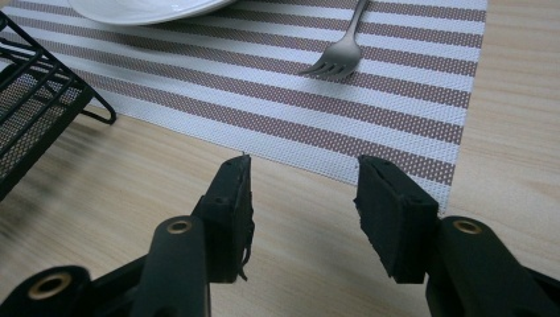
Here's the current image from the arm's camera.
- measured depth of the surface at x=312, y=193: 14 cm
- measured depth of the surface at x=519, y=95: 14 cm
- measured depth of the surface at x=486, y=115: 14 cm
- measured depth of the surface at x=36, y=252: 16 cm
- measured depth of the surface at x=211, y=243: 7 cm
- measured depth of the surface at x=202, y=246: 6 cm
